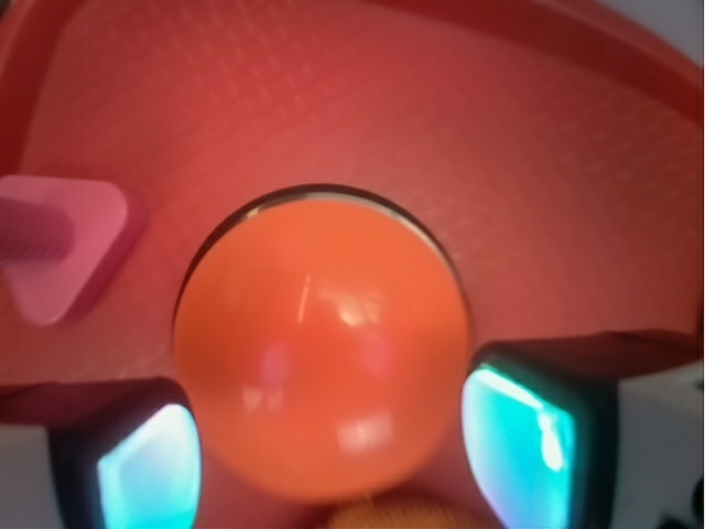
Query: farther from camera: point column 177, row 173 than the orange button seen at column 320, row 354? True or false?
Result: True.
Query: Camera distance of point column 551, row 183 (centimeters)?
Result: 12 centimeters from the camera.
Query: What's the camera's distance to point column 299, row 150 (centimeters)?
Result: It's about 12 centimeters away.
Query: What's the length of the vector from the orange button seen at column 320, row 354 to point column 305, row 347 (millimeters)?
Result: About 4 millimeters, straight-line.
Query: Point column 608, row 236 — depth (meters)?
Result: Somewhere near 0.12 meters.
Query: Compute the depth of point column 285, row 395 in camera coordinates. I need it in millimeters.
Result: Its depth is about 82 millimeters.
